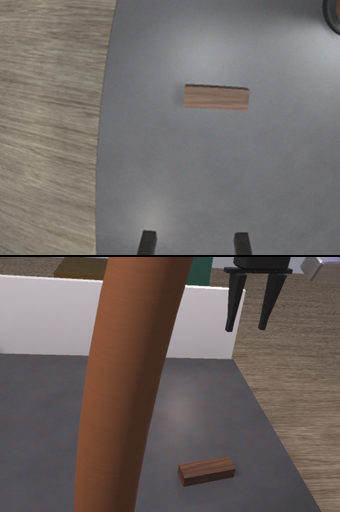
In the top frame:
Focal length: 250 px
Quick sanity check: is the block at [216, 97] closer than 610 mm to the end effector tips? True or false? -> True.
